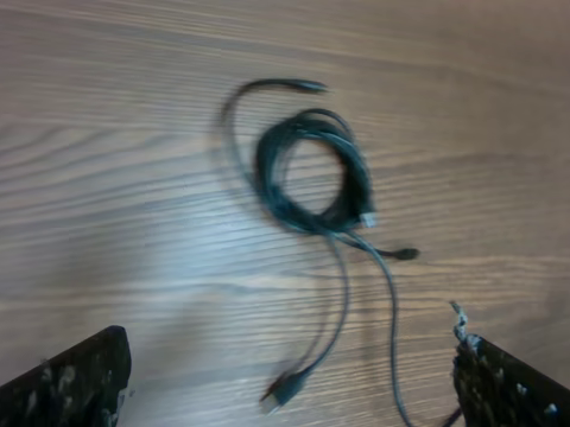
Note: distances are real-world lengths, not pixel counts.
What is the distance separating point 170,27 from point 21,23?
0.108 m

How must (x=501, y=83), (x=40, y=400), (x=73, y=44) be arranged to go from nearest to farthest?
(x=40, y=400) → (x=73, y=44) → (x=501, y=83)

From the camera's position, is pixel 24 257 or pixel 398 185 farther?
pixel 398 185

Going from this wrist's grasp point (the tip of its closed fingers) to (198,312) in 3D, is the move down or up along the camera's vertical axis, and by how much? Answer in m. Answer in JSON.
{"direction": "down", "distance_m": 0.044}

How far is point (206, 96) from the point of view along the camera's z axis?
1.098 feet

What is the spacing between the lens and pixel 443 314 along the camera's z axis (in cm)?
38.4

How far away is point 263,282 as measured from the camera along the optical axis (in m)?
0.327

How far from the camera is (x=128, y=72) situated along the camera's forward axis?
1.038ft

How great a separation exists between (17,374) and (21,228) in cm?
9.8

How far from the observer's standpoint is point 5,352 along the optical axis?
0.856 feet

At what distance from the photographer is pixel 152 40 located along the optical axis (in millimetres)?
327

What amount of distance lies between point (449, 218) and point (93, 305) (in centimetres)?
34.2

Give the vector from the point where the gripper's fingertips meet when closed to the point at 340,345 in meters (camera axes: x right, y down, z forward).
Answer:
(0.047, 0.084, 0.246)

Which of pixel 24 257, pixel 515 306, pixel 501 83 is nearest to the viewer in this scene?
pixel 24 257

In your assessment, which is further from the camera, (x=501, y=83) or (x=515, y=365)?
(x=501, y=83)

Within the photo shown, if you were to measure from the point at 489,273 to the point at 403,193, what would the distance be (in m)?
0.136

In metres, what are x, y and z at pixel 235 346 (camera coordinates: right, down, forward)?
(-0.039, 0.108, 0.311)

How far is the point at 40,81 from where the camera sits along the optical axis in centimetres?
29.4

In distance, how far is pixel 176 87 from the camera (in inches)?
12.90

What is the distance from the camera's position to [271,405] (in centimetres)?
31.4

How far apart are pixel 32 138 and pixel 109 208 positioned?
73 millimetres

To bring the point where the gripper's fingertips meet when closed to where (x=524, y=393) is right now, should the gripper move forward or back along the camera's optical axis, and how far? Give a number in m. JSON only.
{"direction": "back", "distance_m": 0.028}

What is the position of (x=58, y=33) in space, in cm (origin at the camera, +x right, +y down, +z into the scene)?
(-17.5, -14.0, 30.3)

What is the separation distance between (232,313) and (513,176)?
1.192 ft

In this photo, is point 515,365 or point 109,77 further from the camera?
point 109,77

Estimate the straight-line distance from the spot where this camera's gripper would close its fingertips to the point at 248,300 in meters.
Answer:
0.231

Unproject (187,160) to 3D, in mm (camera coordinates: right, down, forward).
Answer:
(-81, -43, 321)
